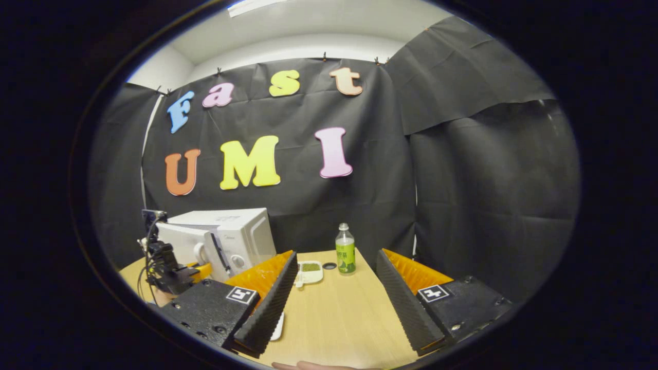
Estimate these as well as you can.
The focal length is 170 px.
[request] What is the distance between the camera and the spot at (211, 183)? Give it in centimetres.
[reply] 78.8 cm
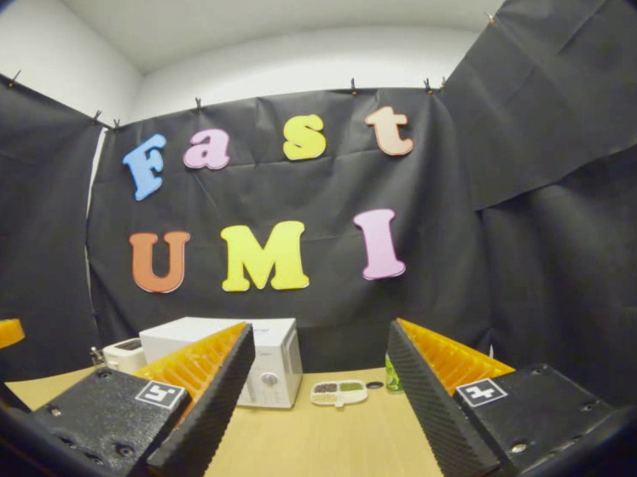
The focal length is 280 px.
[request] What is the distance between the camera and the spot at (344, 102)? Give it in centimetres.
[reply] 121.8 cm
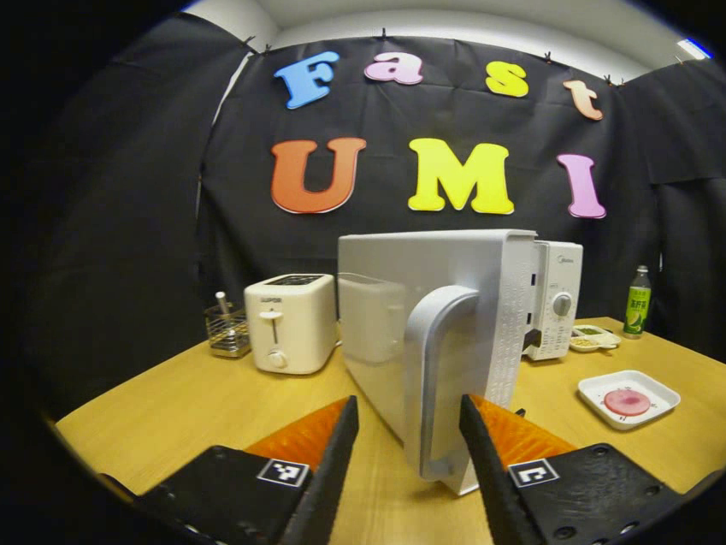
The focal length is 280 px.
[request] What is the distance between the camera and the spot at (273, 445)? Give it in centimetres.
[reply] 8.4 cm
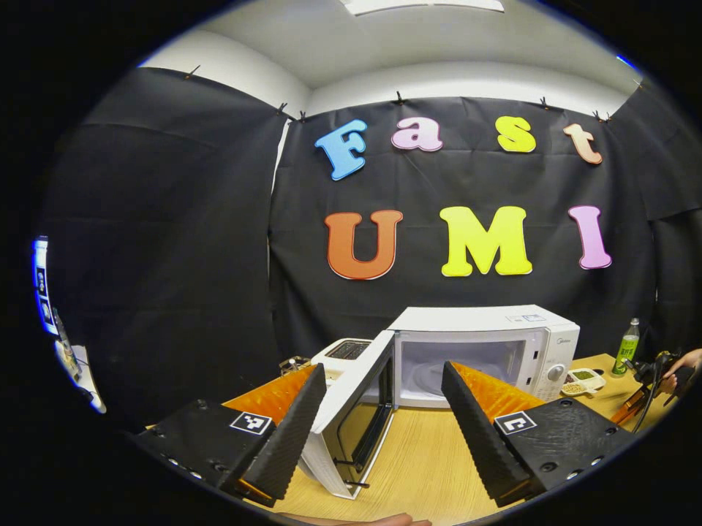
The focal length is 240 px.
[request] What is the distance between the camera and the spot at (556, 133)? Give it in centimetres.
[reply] 62.6 cm
